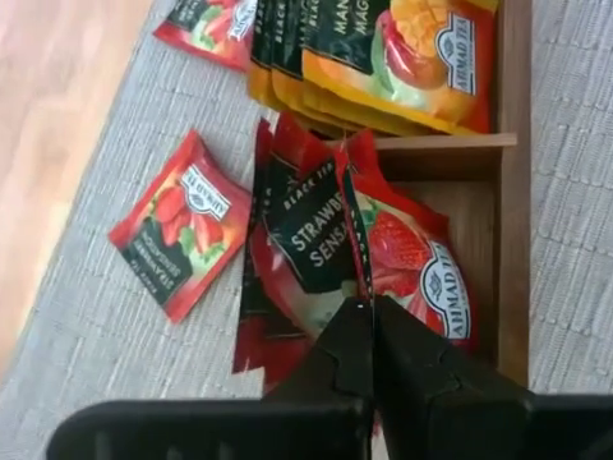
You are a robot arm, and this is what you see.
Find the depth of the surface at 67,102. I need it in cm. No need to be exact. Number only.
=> 26
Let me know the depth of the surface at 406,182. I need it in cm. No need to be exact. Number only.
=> 17
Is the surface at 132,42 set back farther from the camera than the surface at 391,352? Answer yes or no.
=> yes
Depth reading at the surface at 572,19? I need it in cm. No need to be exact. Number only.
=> 16
